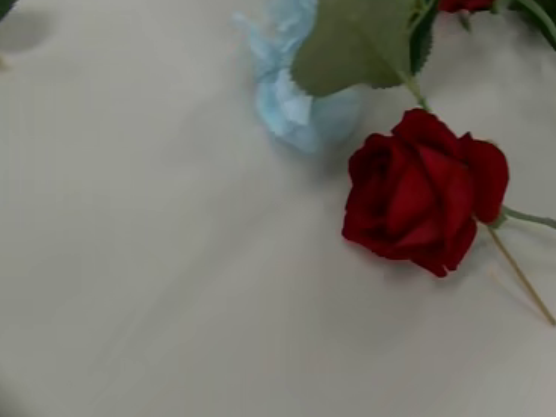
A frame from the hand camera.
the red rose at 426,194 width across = 3.2 inches
